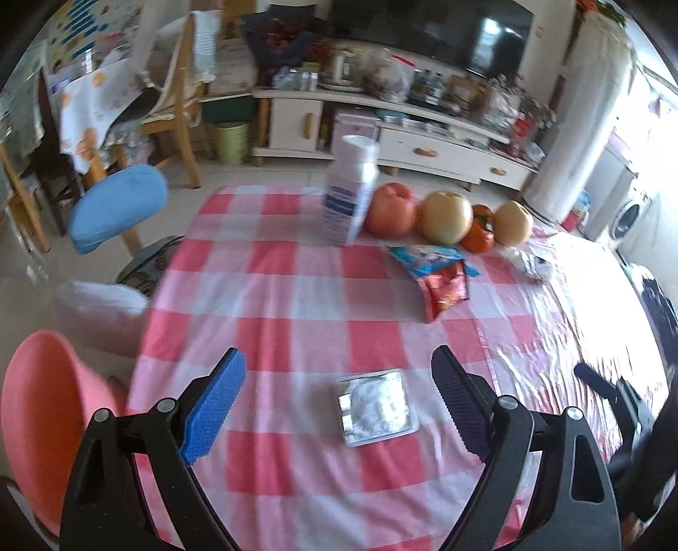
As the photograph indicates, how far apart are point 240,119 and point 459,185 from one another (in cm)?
137.0

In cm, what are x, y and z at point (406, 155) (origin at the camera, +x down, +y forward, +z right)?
(-67.4, 127.1, 35.7)

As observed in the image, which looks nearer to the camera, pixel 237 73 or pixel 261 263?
pixel 261 263

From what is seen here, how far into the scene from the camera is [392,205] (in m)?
0.314

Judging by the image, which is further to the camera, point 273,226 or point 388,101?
point 388,101

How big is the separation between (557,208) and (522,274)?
1.641m

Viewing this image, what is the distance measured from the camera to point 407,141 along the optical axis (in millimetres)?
1204

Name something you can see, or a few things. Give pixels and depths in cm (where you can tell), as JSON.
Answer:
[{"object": "orange fruit", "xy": [479, 233], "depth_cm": 34.5}, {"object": "blue wrapper", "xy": [424, 257], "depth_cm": 29.0}, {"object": "white bottle", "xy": [350, 195], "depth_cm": 27.4}, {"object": "crumpled clear wrapper", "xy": [530, 263]}, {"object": "blue stool", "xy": [119, 208]}, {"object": "flat silver foil packet", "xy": [376, 407], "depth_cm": 20.1}]

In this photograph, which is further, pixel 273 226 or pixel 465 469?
pixel 273 226

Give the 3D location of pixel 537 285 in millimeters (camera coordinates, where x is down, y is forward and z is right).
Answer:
(10, 349, 333)

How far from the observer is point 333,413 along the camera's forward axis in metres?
0.203

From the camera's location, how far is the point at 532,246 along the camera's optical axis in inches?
16.63

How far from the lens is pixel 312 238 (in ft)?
1.099

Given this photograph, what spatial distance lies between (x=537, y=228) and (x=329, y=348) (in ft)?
1.828

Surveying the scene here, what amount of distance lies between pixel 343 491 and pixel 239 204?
0.384 metres

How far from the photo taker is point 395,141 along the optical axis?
120.5 centimetres

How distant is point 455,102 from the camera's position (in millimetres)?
1164

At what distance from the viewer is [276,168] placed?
129.3 cm
